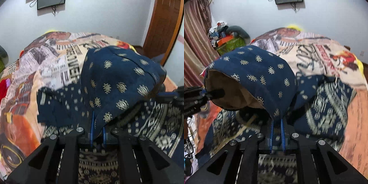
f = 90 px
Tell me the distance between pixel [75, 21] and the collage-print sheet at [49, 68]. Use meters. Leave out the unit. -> 1.215
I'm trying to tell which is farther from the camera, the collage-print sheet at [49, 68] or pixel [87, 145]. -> collage-print sheet at [49, 68]
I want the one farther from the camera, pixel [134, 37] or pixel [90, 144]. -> pixel [134, 37]
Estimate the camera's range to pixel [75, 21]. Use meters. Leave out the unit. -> 1.013
